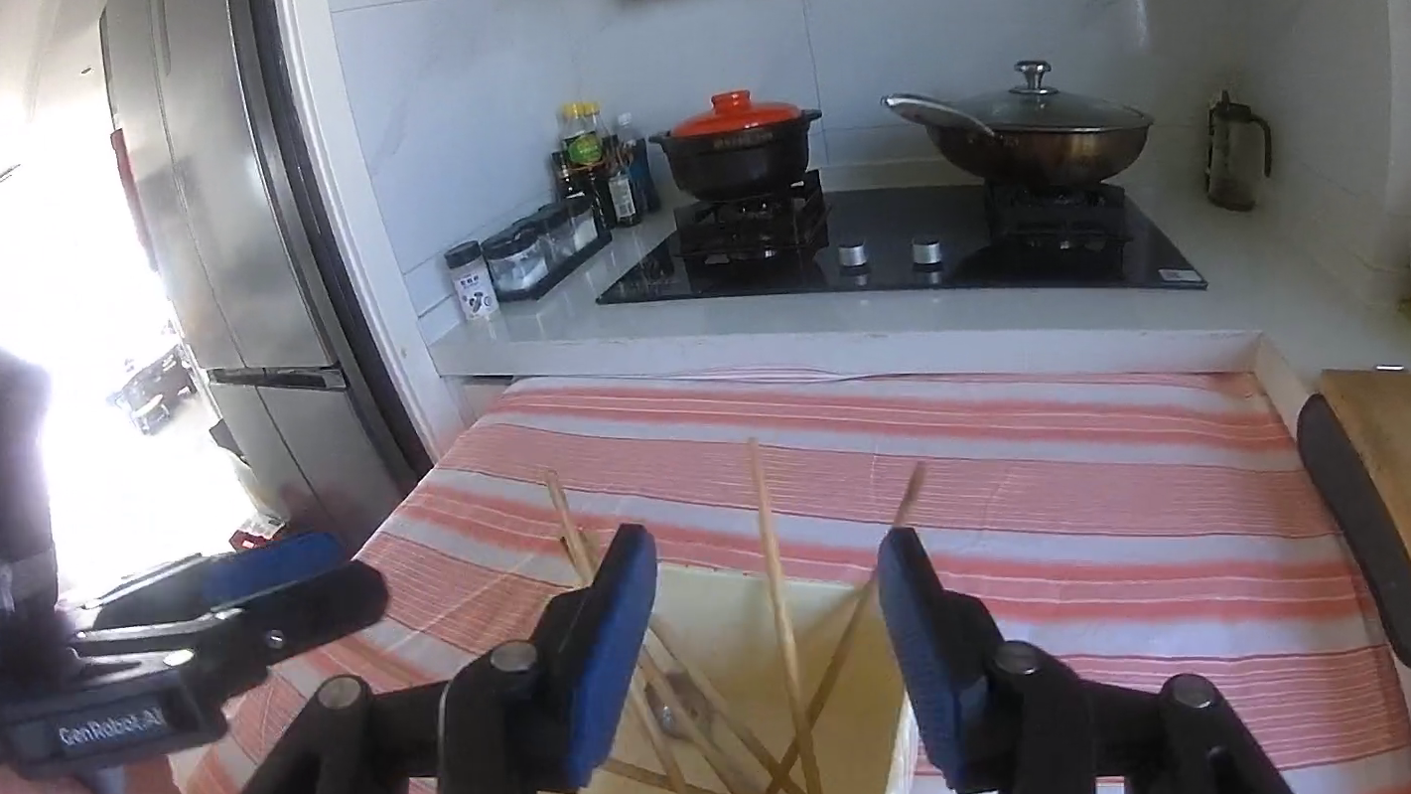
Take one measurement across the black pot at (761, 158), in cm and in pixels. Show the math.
True size ≈ 19.8 cm
Edge pixels: (670, 171), (809, 149)
Size in the image = √((809 − 670)² + (171 − 149)²) = 141 px
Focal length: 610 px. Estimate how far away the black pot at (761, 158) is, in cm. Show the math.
Distance = focal length × true size / size in the image = 610 × 19.8 / 141 = 85.7 cm
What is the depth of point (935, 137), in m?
0.733
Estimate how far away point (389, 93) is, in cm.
66.5
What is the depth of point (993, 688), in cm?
7.8
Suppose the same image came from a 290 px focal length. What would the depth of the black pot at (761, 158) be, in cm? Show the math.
Distance = focal length × true size / size in the image = 290 × 19.8 / 141 = 40.7 cm
